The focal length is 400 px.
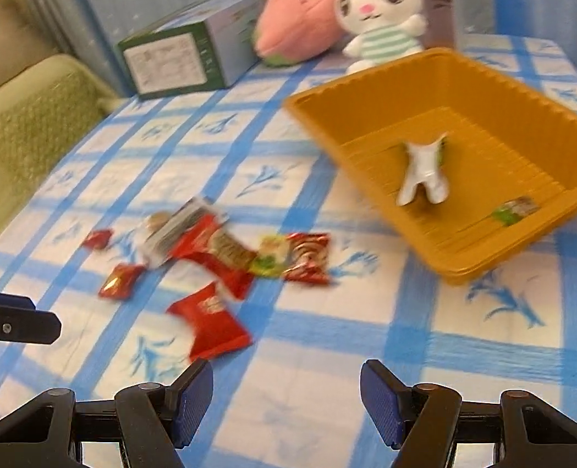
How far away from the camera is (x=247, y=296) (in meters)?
0.318

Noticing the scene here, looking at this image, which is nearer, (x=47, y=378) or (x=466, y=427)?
(x=466, y=427)

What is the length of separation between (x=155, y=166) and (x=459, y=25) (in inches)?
18.74

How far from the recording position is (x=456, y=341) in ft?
0.805

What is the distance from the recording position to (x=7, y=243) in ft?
1.597

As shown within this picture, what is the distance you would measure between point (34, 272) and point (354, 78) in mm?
422

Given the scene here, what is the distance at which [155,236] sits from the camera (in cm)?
36.9

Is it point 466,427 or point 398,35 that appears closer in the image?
point 466,427

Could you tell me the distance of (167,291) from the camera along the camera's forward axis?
1.129 feet

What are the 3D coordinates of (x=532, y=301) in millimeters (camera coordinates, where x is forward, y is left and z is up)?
(250, -171, -44)

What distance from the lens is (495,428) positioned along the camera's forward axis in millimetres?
75

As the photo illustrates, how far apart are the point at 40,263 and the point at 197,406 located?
1.399ft

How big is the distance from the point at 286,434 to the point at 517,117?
13.53 inches

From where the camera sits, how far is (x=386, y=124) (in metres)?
0.437

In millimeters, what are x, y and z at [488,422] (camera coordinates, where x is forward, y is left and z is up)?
(76, -44, -41)

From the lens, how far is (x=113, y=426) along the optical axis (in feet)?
0.255

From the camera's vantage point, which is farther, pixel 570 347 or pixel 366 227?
pixel 366 227
